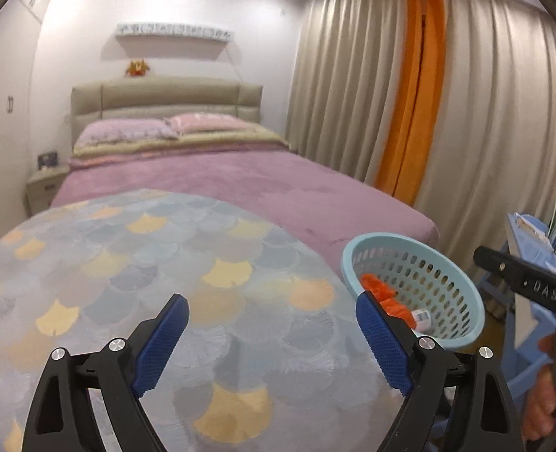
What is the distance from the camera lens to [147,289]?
0.663ft

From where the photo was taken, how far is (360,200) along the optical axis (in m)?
1.101

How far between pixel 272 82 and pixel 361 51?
110.5cm

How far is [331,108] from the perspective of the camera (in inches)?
81.12

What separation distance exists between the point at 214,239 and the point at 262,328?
14.1 centimetres

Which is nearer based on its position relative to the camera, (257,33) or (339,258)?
(339,258)

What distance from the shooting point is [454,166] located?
1307 mm

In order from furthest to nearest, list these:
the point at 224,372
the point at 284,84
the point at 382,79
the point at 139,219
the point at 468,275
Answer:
1. the point at 284,84
2. the point at 382,79
3. the point at 468,275
4. the point at 139,219
5. the point at 224,372

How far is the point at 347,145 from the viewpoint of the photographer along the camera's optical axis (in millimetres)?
2007

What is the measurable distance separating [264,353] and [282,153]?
1770 millimetres

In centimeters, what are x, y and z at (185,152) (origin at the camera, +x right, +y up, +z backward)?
(-61.4, 50.0, -143.6)

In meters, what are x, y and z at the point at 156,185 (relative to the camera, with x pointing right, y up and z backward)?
(-0.524, 0.177, -0.911)

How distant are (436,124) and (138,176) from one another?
6.606ft

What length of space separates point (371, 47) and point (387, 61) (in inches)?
9.02

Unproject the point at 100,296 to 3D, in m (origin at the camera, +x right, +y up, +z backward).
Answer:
(-0.176, -0.068, -0.176)

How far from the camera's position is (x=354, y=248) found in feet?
1.175

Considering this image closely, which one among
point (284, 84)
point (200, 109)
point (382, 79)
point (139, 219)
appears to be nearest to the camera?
point (139, 219)

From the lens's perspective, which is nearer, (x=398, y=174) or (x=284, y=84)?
(x=398, y=174)

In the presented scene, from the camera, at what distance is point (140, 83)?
1465mm

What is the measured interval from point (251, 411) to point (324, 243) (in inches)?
23.40

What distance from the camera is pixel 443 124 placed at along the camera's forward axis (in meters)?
1.290

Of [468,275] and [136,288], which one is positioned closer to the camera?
[136,288]

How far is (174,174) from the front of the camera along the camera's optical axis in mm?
1070
